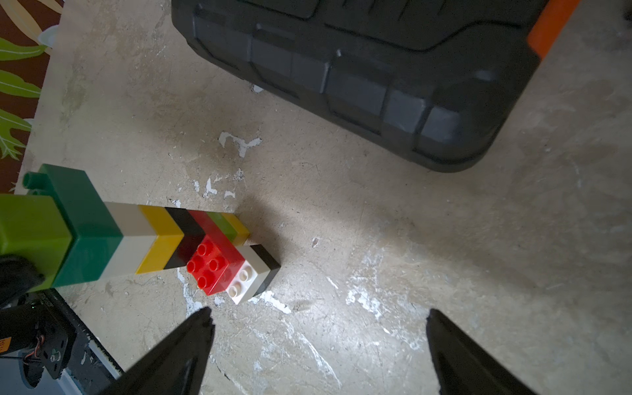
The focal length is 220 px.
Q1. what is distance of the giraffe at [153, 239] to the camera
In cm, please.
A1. Roughly 14.1 centimetres.

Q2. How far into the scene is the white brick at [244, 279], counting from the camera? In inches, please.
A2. Around 6.8 inches.

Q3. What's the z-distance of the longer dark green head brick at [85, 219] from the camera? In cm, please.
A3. I'd estimate 11.7 centimetres.

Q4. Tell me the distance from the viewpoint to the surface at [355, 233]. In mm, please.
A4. 191 millimetres or so.

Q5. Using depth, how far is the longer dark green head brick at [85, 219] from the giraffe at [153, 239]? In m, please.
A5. They're about 0.033 metres apart.

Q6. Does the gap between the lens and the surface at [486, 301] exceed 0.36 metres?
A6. No.

